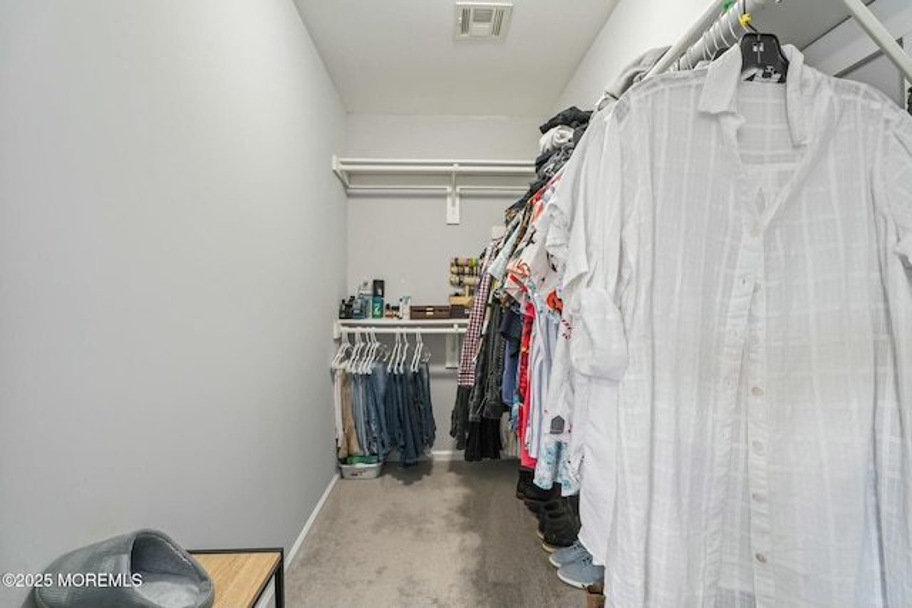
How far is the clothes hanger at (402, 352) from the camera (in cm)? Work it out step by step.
Edges: (405, 333), (399, 373)
True size ≈ 28.8 cm
Size in pixels = √((405 − 399)² + (373 − 333)²) = 40 px
Focal length ≈ 410 px
Depth = focal length × true size / size in pixels = 410 × 28.8 / 40 = 295.2 cm
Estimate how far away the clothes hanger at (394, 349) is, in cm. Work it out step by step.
Edges: (400, 333), (389, 372)
True size ≈ 28.6 cm
Size in pixels = √((400 − 389)² + (372 − 333)²) = 41 px
Depth = focal length × true size / size in pixels = 410 × 28.6 / 41 = 286.0 cm
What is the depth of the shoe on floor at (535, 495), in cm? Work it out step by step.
Edges: (516, 492), (560, 492)
True size ≈ 25.2 cm
Size in pixels = 560 − 516 = 44 px
Depth = focal length × true size / size in pixels = 410 × 25.2 / 44 = 234.8 cm
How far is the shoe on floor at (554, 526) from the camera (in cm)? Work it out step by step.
Edges: (536, 529), (577, 529)
True size ≈ 20.8 cm
Size in pixels = 577 − 536 = 41 px
Depth = focal length × true size / size in pixels = 410 × 20.8 / 41 = 208.0 cm
